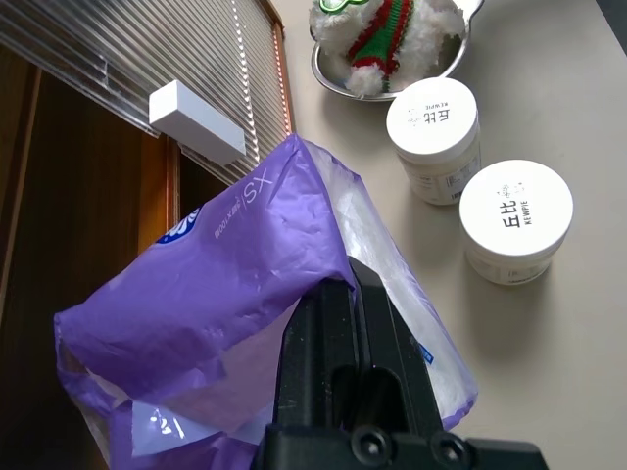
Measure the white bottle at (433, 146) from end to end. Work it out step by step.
True size ~ 9.0 cm
Endpoints: (431, 78), (436, 203)
Size in pixels = sqrt((436 - 431)**2 + (203 - 78)**2) = 125 px
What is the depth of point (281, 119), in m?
0.38
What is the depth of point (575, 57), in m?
0.30
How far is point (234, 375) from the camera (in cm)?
11.4
